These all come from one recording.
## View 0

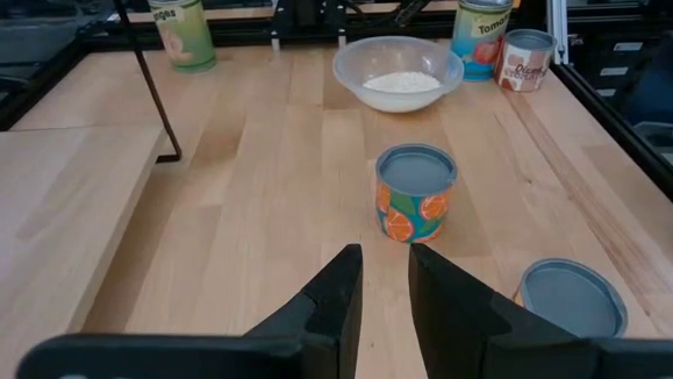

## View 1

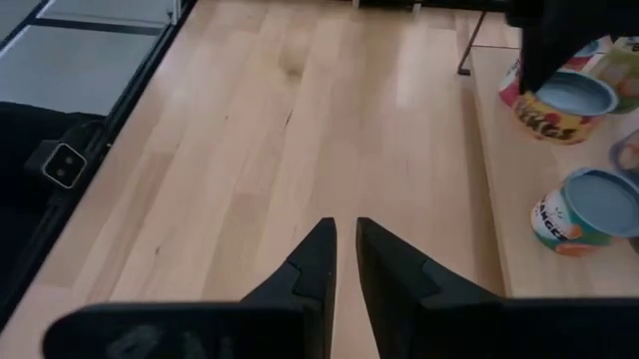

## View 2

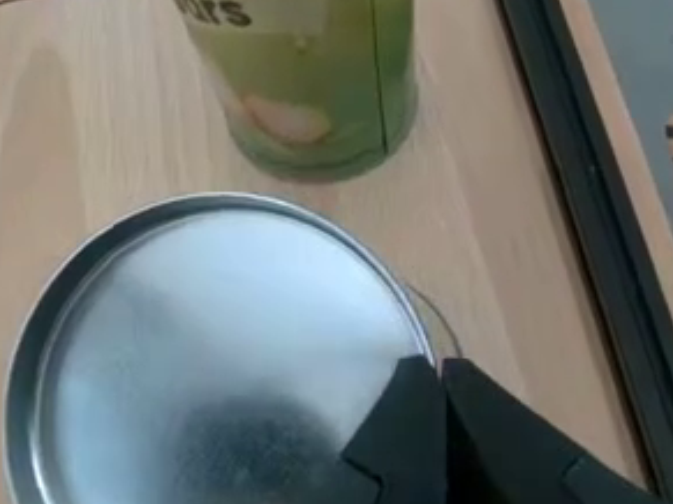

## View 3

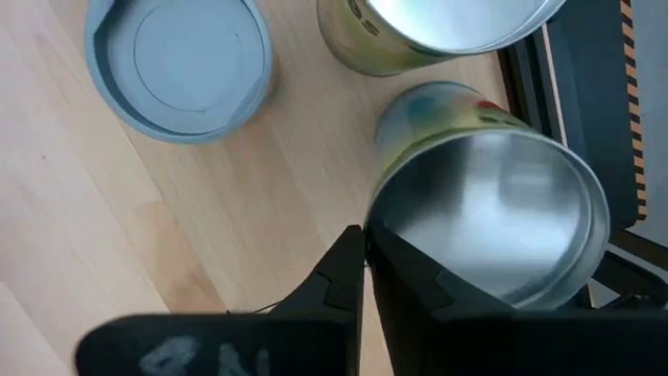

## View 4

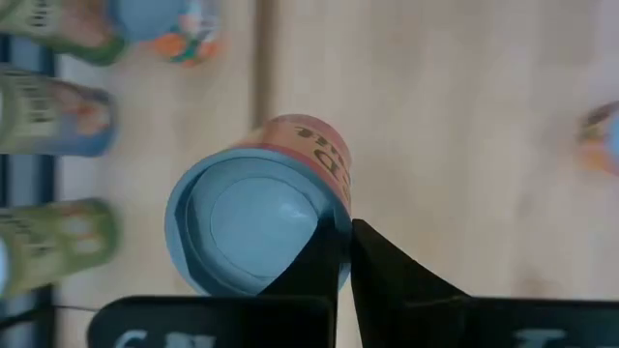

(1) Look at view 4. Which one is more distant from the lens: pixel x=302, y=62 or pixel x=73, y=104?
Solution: pixel x=302, y=62
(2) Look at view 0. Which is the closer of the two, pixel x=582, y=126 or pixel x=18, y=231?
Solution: Pixel x=18, y=231 is nearer the lens.
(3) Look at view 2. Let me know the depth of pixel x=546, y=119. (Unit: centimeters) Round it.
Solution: Maybe 28 cm.
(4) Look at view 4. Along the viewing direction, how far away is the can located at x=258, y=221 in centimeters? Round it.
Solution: Approximately 11 cm.
